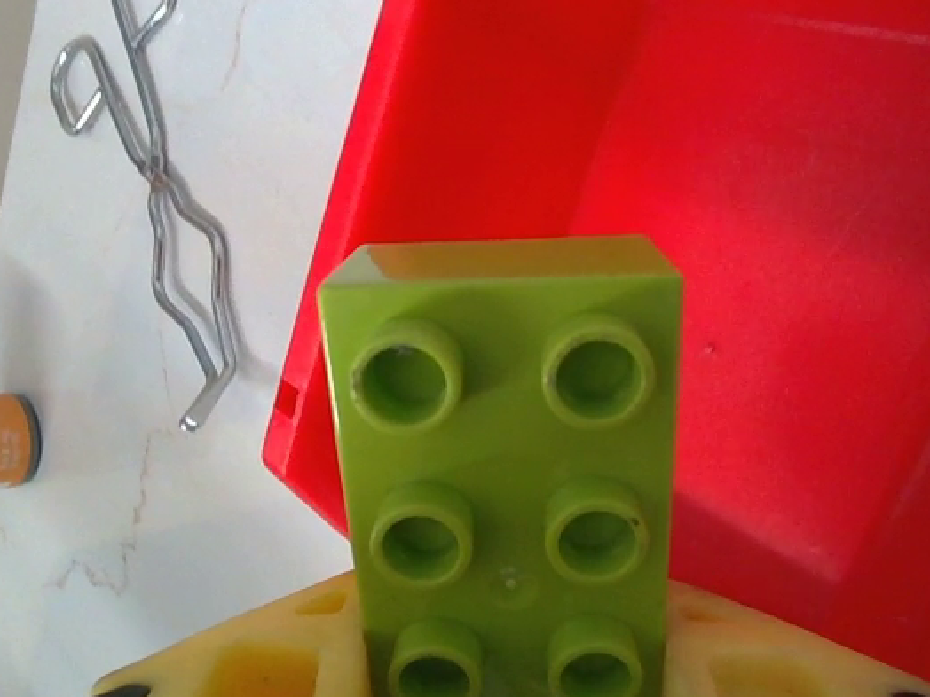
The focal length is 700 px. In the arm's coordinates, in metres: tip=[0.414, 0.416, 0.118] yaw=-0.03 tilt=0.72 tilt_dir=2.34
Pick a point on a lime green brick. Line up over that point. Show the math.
Lime green brick: at (504, 504)
Spot straight below the gripper: (721, 502)
Error right in the picture ≈ 0.013 m (as if seen from straight overhead; perspective puts the point's pixel left of the landing spot)
Error up in the picture ≈ 0.019 m
Picture right, in the arm's axes = (cos(yaw), sin(yaw)) = (cos(-0.03), sin(-0.03)) = (1.000, -0.030)
Picture up, in the arm's axes = (-sin(yaw), cos(yaw)) = (0.030, 1.000)
Move = error right × picture right + error up × picture up = 0.013 × (1.000, -0.030) + 0.019 × (0.030, 1.000) = (0.014, 0.019) m
Goal = tip + move = (0.414, 0.416) + (0.014, 0.019) = (0.428, 0.435) m
Distance to move = √(0.014² + 0.019²) = 0.024 m
Lined up to begin with (within 0.02 m)? 0.024 ≥ 0.02, so no
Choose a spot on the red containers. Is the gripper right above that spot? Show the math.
Red containers: at (797, 256)
Spot straight below the gripper: (721, 502)
Error right in the picture ≈ 0.018 m
Error up in the picture ≈ 0.060 m
Picture right, in the arm's axes = (cos(yaw), sin(yaw)) = (cos(-0.03), sin(-0.03)) = (1.000, -0.030)
Picture up, in the arm's axes = (-sin(yaw), cos(yaw)) = (0.030, 1.000)
Move = error right × picture right + error up × picture up = 0.018 × (1.000, -0.030) + 0.060 × (0.030, 1.000) = (0.020, 0.059) m
Goal = tip + move = (0.414, 0.416) + (0.020, 0.059) = (0.434, 0.475) m
Distance to move = √(0.020² + 0.059²) = 0.062 m
Lined up (within 0.02 m)? 0.062 ≥ 0.02, so no
